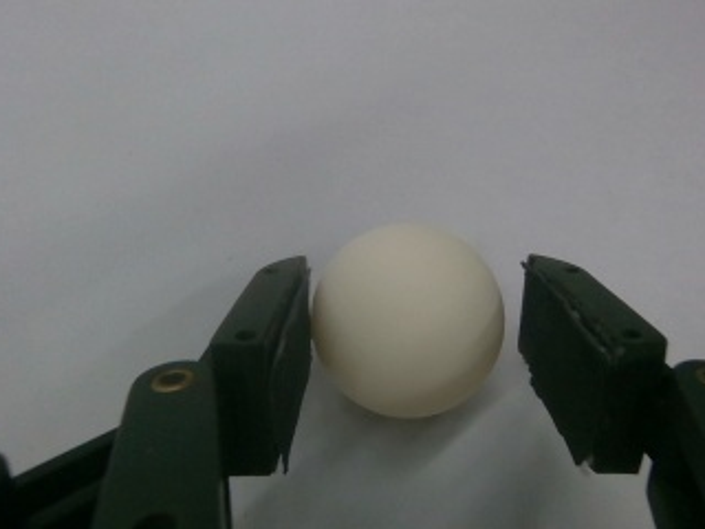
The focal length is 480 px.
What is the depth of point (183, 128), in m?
0.15
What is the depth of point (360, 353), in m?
0.08
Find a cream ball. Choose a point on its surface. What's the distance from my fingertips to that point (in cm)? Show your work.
Where the fingertips would meet: at (411, 296), depth: about 11.4 cm
Cream ball: at (406, 320), depth: about 7.6 cm
Forward = object depth - fingertip depth = 7.6 - 11.4 = -3.8 cm
Right of the fingertips: about -0.4 cm
Down from the fingertips: about 0.1 cm
Total distance = sqrt(forward^2 + right^2 + down^2) = sqrt((-3.8)^2 + (-0.4)^2 + 0.1^2) = 3.8 cm
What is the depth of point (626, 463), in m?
0.07
